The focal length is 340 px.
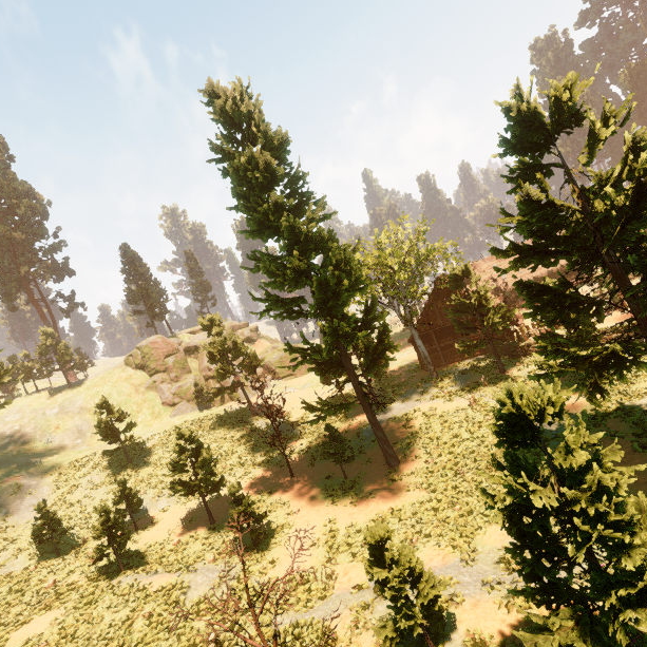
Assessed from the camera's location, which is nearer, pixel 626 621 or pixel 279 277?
pixel 626 621

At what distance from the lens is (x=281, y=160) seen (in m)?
20.3

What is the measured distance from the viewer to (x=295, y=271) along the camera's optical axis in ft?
57.3

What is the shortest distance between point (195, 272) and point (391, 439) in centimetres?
5643

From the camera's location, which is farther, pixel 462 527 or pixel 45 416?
pixel 45 416

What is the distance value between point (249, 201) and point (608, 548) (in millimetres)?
19063

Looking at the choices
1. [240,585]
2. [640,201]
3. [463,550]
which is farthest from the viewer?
[240,585]

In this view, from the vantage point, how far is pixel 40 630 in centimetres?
1375

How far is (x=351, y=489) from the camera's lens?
786 inches

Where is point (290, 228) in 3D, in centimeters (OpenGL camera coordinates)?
(-167, 487, -1739)

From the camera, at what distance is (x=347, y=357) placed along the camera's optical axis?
2027 centimetres

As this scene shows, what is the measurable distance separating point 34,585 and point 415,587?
20.7 m

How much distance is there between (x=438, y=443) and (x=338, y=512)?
713 centimetres

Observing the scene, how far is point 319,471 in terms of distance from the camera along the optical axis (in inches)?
921

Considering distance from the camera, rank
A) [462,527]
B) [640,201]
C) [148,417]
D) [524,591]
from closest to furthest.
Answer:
[524,591] < [640,201] < [462,527] < [148,417]

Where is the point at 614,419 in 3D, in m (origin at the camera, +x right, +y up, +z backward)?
(13.19, -4.34, -15.20)

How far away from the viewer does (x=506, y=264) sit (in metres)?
45.7

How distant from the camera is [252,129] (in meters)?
18.5

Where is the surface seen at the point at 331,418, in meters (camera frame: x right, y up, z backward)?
(0.77, -8.50, -30.12)

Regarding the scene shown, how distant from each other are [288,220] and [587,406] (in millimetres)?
17721

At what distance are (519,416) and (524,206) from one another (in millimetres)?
9209

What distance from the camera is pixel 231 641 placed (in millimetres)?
11751

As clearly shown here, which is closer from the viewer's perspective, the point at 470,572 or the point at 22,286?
the point at 470,572
